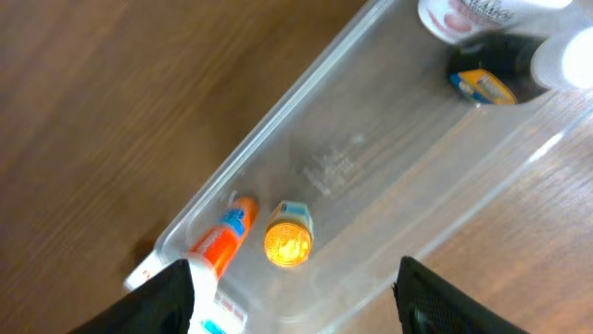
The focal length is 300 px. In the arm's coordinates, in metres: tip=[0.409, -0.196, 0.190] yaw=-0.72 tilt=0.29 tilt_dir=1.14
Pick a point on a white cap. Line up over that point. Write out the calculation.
White cap: at (562, 57)
Spot straight below the gripper: (313, 167)
Error right in the image ≈ 0.131 m
Error up in the image ≈ 0.080 m
Image right, in the arm's axes = (cos(yaw), sin(yaw)) = (cos(-0.72), sin(-0.72)) = (0.752, -0.659)
Image up, in the arm's axes = (-sin(yaw), cos(yaw)) = (0.659, 0.752)
Move = error right × image right + error up × image up = 0.131 × (0.752, -0.659) + 0.080 × (0.659, 0.752) = (0.151, -0.026) m
Target = tip + move = (0.409, -0.196) + (0.151, -0.026) = (0.560, -0.222) m
Length of the move = √(0.151² + (-0.026)²) = 0.153 m
Already lined up (within 0.02 m)? 0.153 ≥ 0.02, so no
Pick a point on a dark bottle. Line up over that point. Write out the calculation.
Dark bottle: at (507, 66)
Spot straight below the gripper: (313, 167)
Error right in the image ≈ 0.126 m
Error up in the image ≈ 0.081 m
Image right, in the arm's axes = (cos(yaw), sin(yaw)) = (cos(-0.72), sin(-0.72)) = (0.752, -0.659)
Image up, in the arm's axes = (-sin(yaw), cos(yaw)) = (0.659, 0.752)
Move = error right × image right + error up × image up = 0.126 × (0.752, -0.659) + 0.081 × (0.659, 0.752) = (0.148, -0.022) m
Target = tip + move = (0.409, -0.196) + (0.148, -0.022) = (0.557, -0.218) m
Length of the move = √(0.148² + (-0.022)²) = 0.150 m
Already lined up (within 0.02 m)? 0.150 ≥ 0.02, so no
